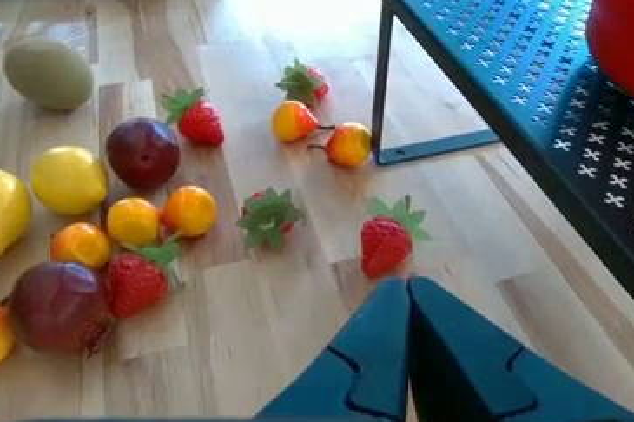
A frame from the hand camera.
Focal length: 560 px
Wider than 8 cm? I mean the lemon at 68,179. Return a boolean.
False
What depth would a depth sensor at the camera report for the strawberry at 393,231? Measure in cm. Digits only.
33.2
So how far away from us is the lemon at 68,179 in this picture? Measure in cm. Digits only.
34.7
